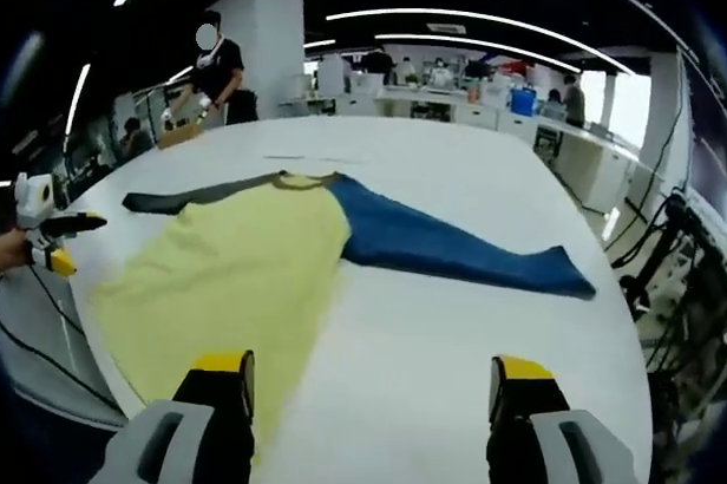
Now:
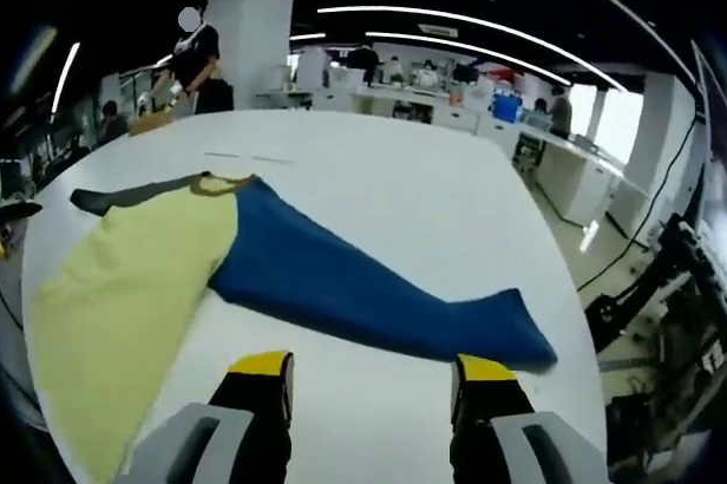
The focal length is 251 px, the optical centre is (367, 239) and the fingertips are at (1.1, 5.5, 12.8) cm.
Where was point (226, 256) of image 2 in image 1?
[351, 234]
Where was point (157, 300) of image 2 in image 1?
[290, 274]
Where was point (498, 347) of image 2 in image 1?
[555, 283]
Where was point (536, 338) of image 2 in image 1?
[579, 276]
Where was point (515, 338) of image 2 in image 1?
[565, 276]
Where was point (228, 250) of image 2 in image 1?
[350, 230]
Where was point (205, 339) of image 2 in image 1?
[354, 297]
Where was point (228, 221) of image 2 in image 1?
[334, 208]
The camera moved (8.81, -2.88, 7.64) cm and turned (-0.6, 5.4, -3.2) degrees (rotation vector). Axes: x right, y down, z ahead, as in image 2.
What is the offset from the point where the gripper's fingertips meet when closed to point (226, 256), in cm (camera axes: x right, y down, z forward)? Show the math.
In image 1: (351, 234)
Lens distortion: too large to triangulate
Depth ≈ 21.6 cm
Right of the camera ≈ -13.7 cm
Down from the camera ≈ 1.7 cm
Offset = (right, down, depth) − fingertips = (-13.7, 1.7, 21.6) − (1.1, 5.5, 12.8) = (-14.8, -3.8, 8.8) cm
Would the fingertips close on that exact spot? no
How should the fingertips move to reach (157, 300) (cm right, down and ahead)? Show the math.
In image 1: (290, 274)
Lens distortion: too large to triangulate
Depth ≈ 16.7 cm
Right of the camera ≈ -19.5 cm
Down from the camera ≈ 5.6 cm
Offset = (right, down, depth) − fingertips = (-19.5, 5.6, 16.7) − (1.1, 5.5, 12.8) = (-20.6, 0.1, 3.9) cm
Would the fingertips close on that exact spot? no
